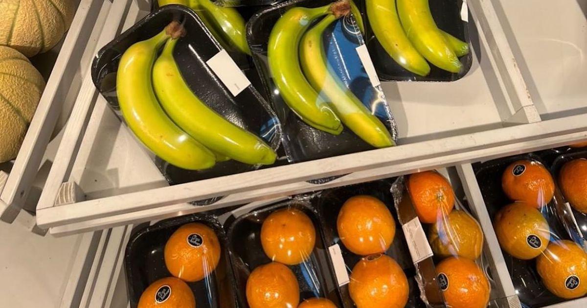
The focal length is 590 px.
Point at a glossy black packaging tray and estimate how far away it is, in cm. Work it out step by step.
Location: (197, 81)
Edges: (128, 29), (275, 149)
Apparent span = √((275 − 128)² + (149 − 29)²) = 190 px
Real span ≈ 20.7 cm
Depth = focal length × real span ÷ apparent span = 590 × 20.7 ÷ 190 = 64.3 cm
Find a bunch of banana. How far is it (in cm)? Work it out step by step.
Location: (182, 107)
Edges: (122, 56), (269, 164)
Apparent span = √((269 − 122)² + (164 − 56)²) = 182 px
Real span ≈ 18.8 cm
Depth = focal length × real span ÷ apparent span = 590 × 18.8 ÷ 182 = 60.9 cm
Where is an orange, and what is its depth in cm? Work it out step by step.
Location: (366, 225)
Edges: (347, 200), (384, 251)
Apparent span = √((384 − 347)² + (251 − 200)²) = 63 px
Real span ≈ 8.0 cm
Depth = focal length × real span ÷ apparent span = 590 × 8.0 ÷ 63 = 74.9 cm
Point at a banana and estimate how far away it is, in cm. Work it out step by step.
Location: (150, 107)
Edges: (129, 47), (182, 167)
Apparent span = √((182 − 129)² + (167 − 47)²) = 131 px
Real span ≈ 13.4 cm
Depth = focal length × real span ÷ apparent span = 590 × 13.4 ÷ 131 = 60.4 cm
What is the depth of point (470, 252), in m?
0.757
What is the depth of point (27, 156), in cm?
67.8
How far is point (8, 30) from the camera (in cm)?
71.2
